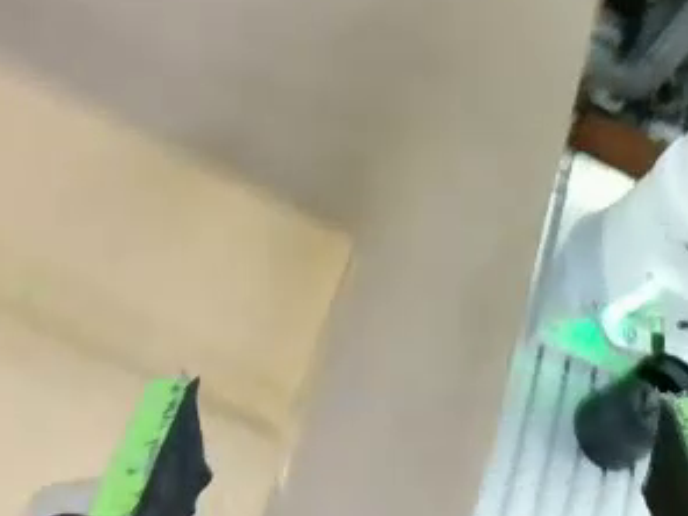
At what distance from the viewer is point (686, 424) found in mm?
124

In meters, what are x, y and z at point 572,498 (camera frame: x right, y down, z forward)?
(0.204, 0.219, 0.722)

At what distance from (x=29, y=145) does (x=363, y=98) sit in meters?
0.303

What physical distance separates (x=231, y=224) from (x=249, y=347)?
7.3 cm

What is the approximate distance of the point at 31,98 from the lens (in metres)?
0.461

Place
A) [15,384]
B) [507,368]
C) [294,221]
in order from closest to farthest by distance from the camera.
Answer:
[15,384] < [294,221] < [507,368]

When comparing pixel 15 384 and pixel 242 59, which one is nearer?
pixel 15 384

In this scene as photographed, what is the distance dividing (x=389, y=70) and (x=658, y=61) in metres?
1.562

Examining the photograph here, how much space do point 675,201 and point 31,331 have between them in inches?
20.95

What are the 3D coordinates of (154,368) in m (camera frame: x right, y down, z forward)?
(-0.095, 0.056, 0.413)

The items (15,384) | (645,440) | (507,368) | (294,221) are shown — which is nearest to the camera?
(15,384)

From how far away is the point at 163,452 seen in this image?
0.413 ft

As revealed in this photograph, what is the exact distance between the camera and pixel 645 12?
203.1 cm

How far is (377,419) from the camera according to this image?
0.552m

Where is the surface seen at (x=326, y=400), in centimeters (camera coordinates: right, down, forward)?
(-1.2, 9.4, 54.9)

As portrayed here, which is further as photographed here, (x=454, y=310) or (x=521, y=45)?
(x=521, y=45)

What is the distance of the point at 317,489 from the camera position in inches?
20.42

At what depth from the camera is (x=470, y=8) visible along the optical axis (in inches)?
29.83

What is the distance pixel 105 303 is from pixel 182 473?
30.5 centimetres

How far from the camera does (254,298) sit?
44.6 cm

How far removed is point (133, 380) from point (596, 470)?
0.494 metres

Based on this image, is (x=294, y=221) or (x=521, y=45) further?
(x=521, y=45)

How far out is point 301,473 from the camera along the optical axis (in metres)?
0.521
